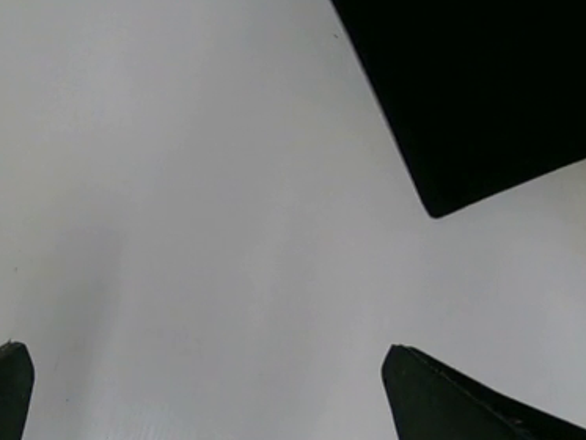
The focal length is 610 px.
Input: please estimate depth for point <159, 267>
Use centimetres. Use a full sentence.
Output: Point <159, 267> sits 34.5 centimeters from the camera.
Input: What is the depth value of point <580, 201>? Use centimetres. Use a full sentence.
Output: By my estimate, point <580, 201> is 51.7 centimeters from the camera.
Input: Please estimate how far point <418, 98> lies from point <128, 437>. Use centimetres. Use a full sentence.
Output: distance from point <418, 98> to point <128, 437> is roughly 28.4 centimeters
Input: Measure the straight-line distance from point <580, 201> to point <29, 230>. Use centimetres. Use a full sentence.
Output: The distance separating point <580, 201> and point <29, 230> is roughly 41.9 centimeters.
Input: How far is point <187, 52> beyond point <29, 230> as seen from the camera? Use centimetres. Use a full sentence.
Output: Depth-wise, point <187, 52> exceeds point <29, 230> by 7.4 centimeters.
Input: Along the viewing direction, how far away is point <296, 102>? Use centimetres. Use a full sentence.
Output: The depth of point <296, 102> is 41.8 centimeters.
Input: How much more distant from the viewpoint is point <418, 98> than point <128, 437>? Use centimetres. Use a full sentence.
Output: How much farther point <418, 98> is than point <128, 437> from the camera: 11.8 centimeters.
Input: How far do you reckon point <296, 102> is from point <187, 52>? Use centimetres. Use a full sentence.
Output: The actual distance between point <296, 102> and point <187, 52> is close to 7.8 centimeters.
